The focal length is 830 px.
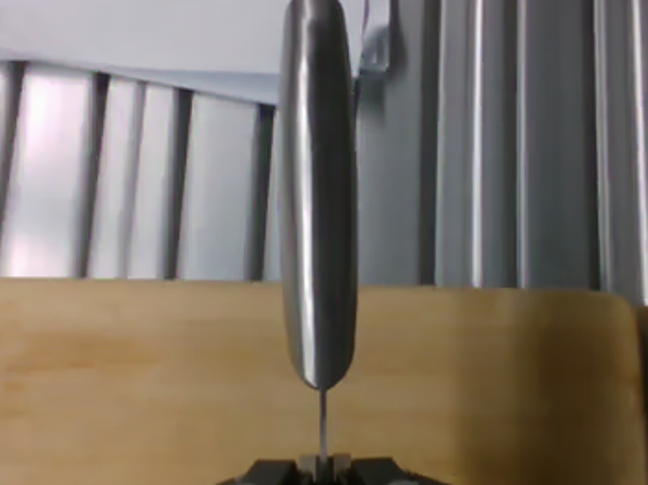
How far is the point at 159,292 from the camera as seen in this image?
0.364 metres

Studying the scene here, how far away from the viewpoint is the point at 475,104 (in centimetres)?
40.7

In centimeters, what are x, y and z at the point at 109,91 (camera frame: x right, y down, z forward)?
(-10.3, -7.3, 40.3)

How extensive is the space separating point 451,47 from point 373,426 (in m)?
0.190

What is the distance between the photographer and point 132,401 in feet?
1.161

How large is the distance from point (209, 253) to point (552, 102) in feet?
0.598

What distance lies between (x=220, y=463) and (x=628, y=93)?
0.262 m

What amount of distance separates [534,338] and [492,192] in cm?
7.5

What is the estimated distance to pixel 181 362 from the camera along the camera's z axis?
0.358 m

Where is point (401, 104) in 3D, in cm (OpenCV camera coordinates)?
(3.8, -6.8, 40.6)

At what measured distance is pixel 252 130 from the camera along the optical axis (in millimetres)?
401

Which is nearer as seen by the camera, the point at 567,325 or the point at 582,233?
the point at 567,325

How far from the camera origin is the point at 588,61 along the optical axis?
16.25 inches

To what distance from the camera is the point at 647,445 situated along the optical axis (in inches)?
14.64

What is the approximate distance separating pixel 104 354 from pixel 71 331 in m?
0.018

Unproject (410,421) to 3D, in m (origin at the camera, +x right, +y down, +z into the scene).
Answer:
(0.037, 0.076, 0.355)

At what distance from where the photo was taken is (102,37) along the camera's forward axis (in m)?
0.402

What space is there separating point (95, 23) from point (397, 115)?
0.152m

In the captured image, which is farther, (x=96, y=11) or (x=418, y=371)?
(x=96, y=11)

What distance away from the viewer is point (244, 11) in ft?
1.332

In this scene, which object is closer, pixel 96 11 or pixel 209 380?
pixel 209 380
